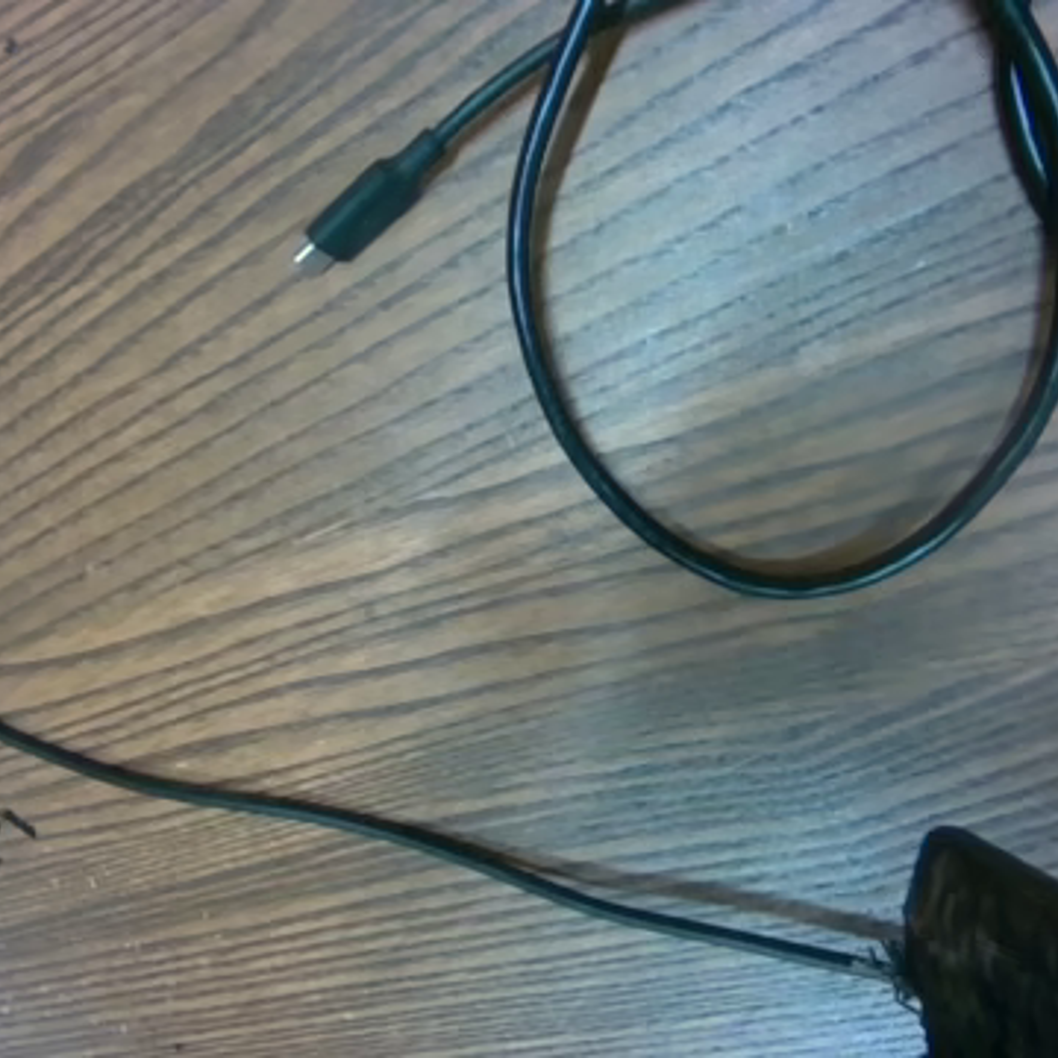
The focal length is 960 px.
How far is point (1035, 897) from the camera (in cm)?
7.7
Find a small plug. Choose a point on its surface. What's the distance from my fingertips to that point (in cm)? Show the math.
Where the fingertips would meet: pixel (448, 874), depth ≈ 9.5 cm
Small plug: pixel (377, 201), depth ≈ 20.3 cm
Forward = object depth - fingertip depth = 20.3 - 9.5 = 10.8 cm
Right of the fingertips ≈ -1.5 cm
Down from the fingertips ≈ -10.4 cm
Distance = √(forward² + right² + down²) = √(10.8² + (-1.5)² + (-10.4)²) = 15.1 cm
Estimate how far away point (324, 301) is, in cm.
22.0
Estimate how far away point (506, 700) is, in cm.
21.9
